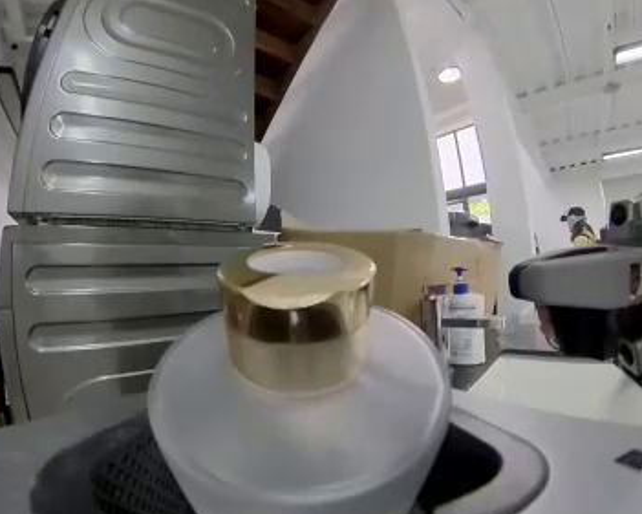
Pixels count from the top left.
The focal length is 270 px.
### Depth to the point at <476, 383>, please.
a. 0.85 m b. 3.33 m c. 1.68 m d. 0.43 m
d. 0.43 m

### Camera distance of the point at <238, 96>?
a. 2.57 m b. 0.27 m c. 0.58 m d. 1.22 m
c. 0.58 m

### What distance separates the point at <403, 141> from the camera?
a. 1.96 m b. 1.20 m
b. 1.20 m

### how far apart the point at <330, 156> and the point at <238, 96>
a. 1.01 m b. 0.63 m
a. 1.01 m

### what is distance of the point at <330, 156> to the camera
a. 1.54 m b. 0.90 m c. 0.31 m d. 0.53 m
a. 1.54 m

